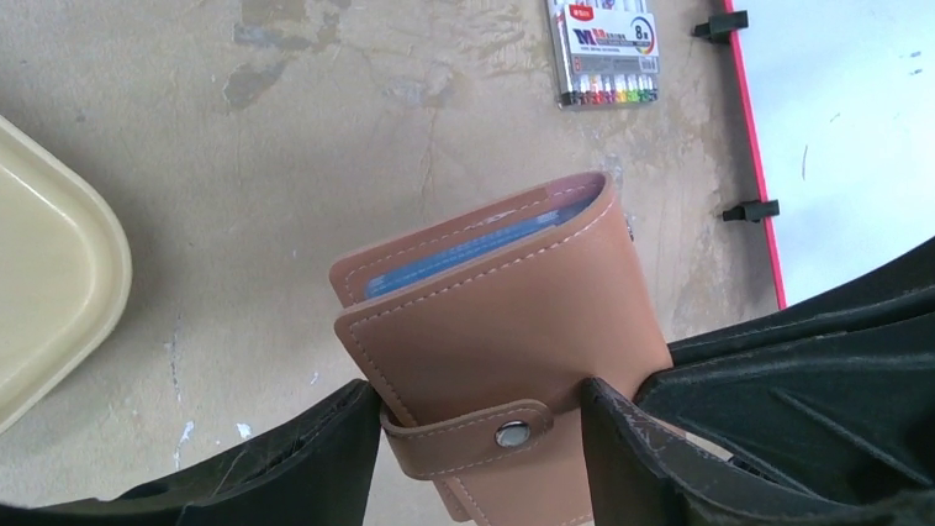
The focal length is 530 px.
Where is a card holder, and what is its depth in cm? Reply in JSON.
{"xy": [475, 346], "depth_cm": 12.7}
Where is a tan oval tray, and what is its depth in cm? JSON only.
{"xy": [54, 266], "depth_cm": 18.9}
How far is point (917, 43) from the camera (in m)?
0.42
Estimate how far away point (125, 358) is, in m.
0.20
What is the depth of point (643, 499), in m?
0.08
